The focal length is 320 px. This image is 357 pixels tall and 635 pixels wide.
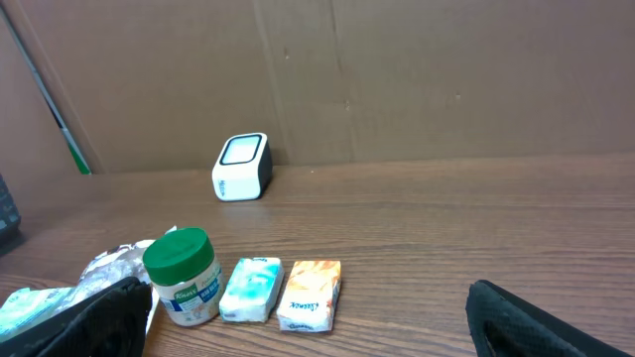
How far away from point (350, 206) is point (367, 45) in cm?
27.5

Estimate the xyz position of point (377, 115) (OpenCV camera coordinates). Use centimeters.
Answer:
(11.5, -11.3, 59.2)

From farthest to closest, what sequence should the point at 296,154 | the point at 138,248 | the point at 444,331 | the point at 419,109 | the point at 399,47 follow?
the point at 296,154 → the point at 419,109 → the point at 399,47 → the point at 138,248 → the point at 444,331

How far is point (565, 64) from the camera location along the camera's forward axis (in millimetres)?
467

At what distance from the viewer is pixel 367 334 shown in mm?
289

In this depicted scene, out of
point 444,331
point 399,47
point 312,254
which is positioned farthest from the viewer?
point 399,47

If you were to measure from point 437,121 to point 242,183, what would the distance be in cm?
35.7

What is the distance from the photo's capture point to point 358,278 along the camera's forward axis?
1.164ft

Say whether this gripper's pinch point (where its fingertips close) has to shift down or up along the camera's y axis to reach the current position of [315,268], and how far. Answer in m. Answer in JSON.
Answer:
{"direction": "down", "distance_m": 0.061}

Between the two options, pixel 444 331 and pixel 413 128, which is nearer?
pixel 444 331

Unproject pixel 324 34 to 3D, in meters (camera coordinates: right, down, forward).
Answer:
(0.018, -0.248, 0.558)

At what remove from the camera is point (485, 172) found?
0.512m

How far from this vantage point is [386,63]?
54.6cm

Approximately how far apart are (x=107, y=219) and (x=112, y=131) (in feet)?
1.121

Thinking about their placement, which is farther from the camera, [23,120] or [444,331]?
[23,120]

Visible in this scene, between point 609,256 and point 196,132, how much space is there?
742 mm

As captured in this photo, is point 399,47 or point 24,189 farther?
point 24,189

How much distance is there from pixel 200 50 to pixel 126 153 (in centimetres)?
40.7

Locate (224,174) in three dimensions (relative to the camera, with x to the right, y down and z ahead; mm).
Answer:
(-159, -5, 569)

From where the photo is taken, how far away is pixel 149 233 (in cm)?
53.6

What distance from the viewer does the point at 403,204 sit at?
47.0 cm

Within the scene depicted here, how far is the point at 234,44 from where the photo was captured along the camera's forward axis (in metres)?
0.623

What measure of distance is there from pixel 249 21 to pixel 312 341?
0.544m

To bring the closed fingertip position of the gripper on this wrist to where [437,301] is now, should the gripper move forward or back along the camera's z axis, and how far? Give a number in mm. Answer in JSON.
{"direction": "forward", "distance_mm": 211}

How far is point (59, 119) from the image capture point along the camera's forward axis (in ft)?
2.982

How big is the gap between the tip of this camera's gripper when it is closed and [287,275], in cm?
29.9

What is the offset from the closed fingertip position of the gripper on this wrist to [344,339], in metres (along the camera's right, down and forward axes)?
(0.027, 0.112, 0.194)
